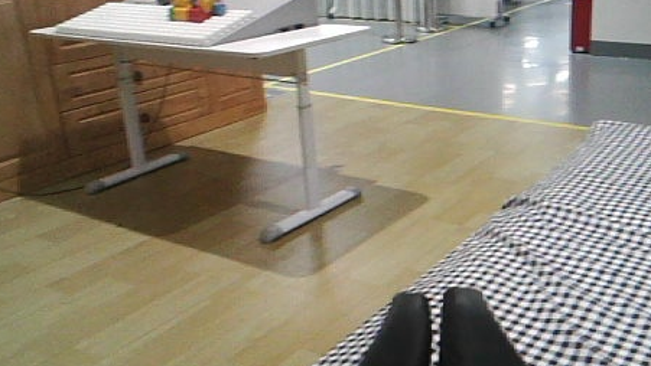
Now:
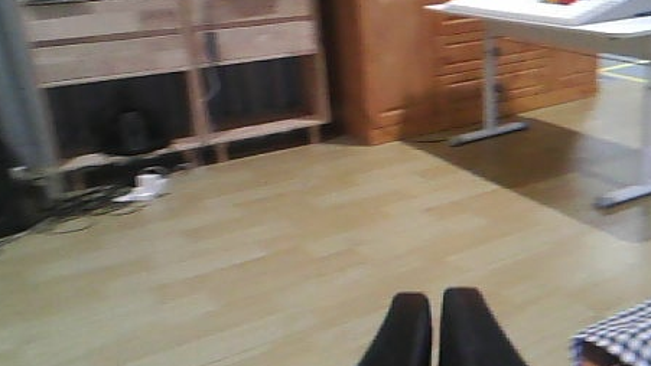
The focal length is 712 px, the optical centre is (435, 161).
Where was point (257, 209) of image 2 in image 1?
out of view
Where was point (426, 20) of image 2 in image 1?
[37, 47]
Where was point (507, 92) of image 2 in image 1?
[159, 121]
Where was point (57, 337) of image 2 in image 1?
out of view
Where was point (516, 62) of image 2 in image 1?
[162, 86]
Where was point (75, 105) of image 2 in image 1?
out of view
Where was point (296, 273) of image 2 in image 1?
out of view
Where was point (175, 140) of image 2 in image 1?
out of view
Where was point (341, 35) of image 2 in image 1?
out of view
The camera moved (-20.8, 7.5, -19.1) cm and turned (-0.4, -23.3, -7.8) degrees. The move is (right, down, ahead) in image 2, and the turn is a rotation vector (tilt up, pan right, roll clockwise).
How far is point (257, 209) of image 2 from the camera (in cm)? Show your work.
Match in image 1: out of view, so can't triangulate
Depth ≈ 271.1 cm
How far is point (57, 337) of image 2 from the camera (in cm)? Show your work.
Match in image 1: out of view, so can't triangulate
Depth ≈ 191.0 cm
